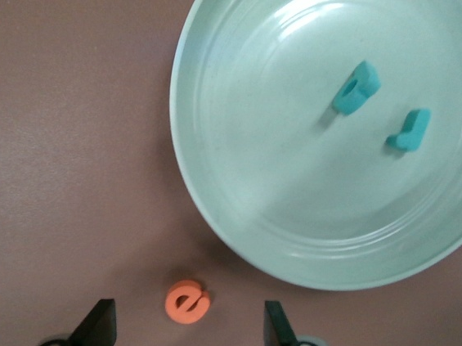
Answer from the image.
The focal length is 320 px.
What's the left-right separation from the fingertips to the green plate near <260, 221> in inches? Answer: right: 1.5
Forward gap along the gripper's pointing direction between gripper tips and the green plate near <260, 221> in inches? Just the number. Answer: 1.1
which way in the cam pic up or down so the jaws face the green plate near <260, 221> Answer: up
